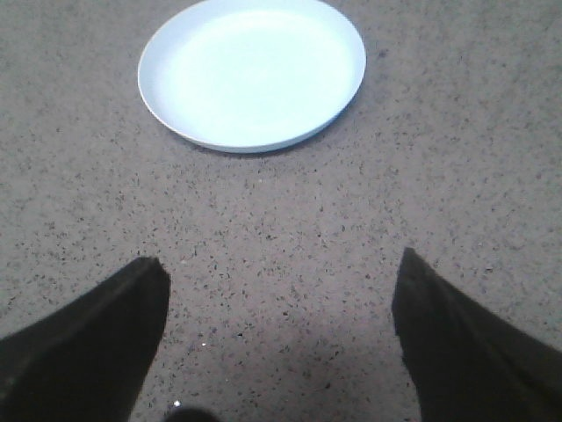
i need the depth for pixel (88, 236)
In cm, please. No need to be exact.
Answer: 29 centimetres
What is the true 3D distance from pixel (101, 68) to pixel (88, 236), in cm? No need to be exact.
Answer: 17 centimetres
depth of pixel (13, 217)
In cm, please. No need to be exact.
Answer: 31 centimetres
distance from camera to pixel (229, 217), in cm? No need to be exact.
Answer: 29 centimetres
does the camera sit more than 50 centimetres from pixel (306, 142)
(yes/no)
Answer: no
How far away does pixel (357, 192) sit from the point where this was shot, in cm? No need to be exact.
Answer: 30 centimetres
